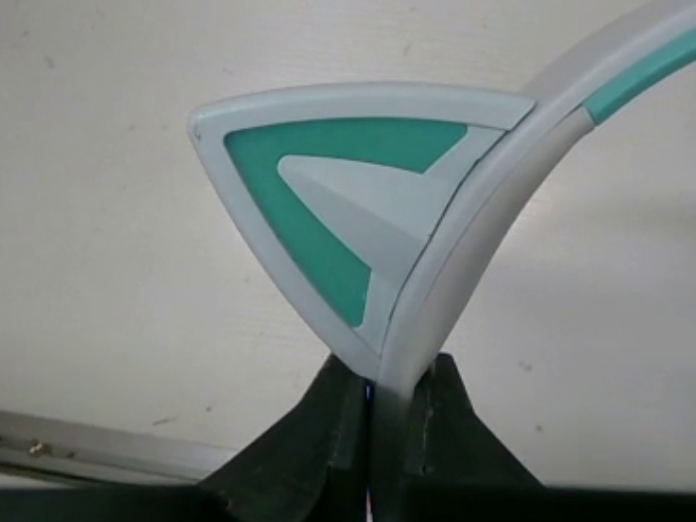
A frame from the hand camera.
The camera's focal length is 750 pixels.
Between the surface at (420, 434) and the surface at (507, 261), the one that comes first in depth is the surface at (420, 434).
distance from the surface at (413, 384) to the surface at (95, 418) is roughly 44.2 centimetres
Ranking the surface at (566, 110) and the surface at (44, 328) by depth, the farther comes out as the surface at (44, 328).
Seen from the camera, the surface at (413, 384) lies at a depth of 11.9 centimetres.
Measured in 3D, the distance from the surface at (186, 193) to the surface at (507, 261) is 21.3 centimetres.
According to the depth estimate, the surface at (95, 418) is 51.4 centimetres from the camera.
